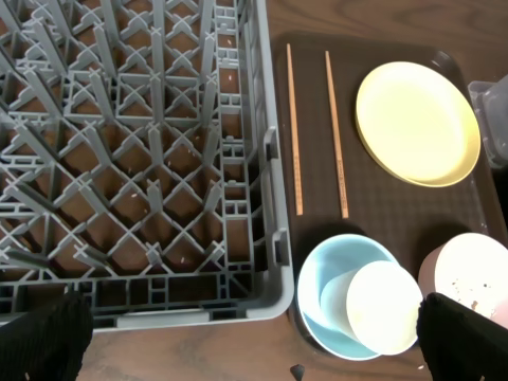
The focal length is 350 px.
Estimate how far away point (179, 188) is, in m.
0.366
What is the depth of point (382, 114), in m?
0.464
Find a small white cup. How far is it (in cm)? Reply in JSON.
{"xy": [370, 297], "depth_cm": 29.6}
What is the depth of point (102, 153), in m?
0.345
